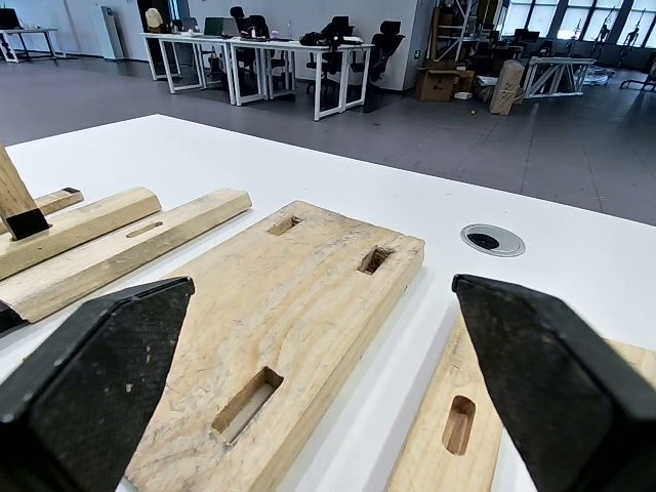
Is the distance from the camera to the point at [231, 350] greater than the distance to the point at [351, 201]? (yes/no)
No
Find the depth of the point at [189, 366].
15.9 cm
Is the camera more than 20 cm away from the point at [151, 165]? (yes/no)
Yes
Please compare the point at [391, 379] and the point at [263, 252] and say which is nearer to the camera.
The point at [391, 379]
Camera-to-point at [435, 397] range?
15.3 cm
